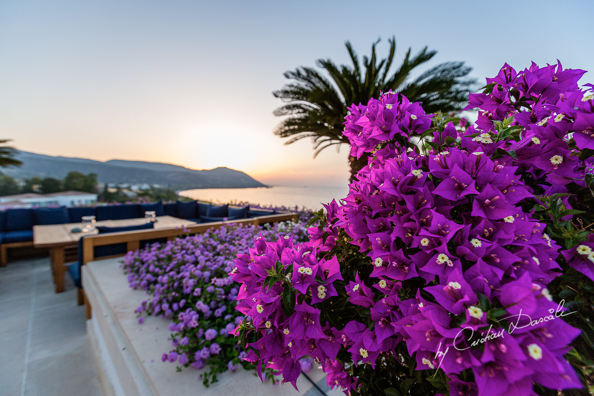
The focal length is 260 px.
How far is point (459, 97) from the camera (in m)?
2.670
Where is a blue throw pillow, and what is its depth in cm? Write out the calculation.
Pixel: (51, 215)
Endpoints: (33, 217), (69, 216)
Apparent size = sqrt((69 - 33)^2 + (217 - 216)^2) = 36 px
Physical size: about 49.9 cm
Distance from the camera = focal length * physical size / apparent size = 260 * 49.9 / 36 = 360.4 cm
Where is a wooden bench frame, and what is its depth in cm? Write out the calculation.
Pixel: (159, 233)
Endpoints: (83, 258), (297, 214)
Apparent size = sqrt((297 - 83)^2 + (258 - 214)^2) = 218 px
Physical size: about 175.7 cm
Distance from the camera = focal length * physical size / apparent size = 260 * 175.7 / 218 = 209.6 cm
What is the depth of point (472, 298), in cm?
66.2
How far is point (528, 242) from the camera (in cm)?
70.2
